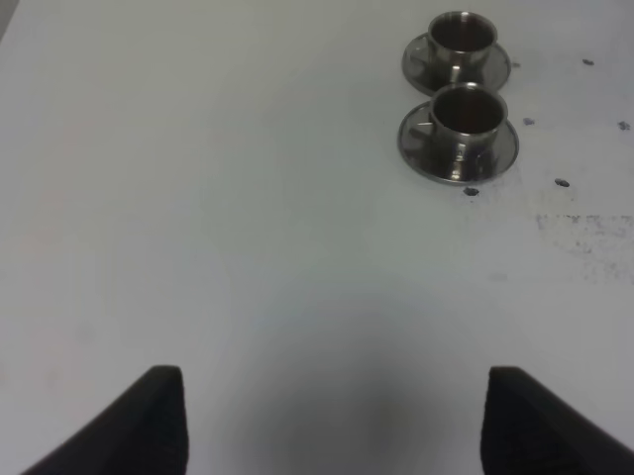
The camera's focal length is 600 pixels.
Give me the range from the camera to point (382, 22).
Roughly 57.7 cm.

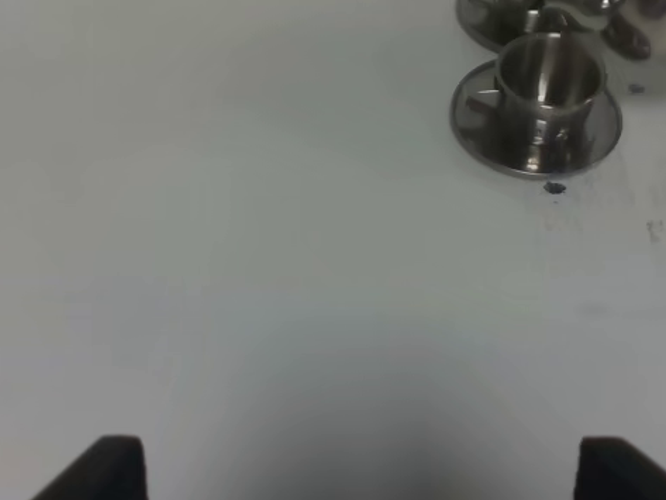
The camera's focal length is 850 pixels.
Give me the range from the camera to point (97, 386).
Roughly 38.7 cm.

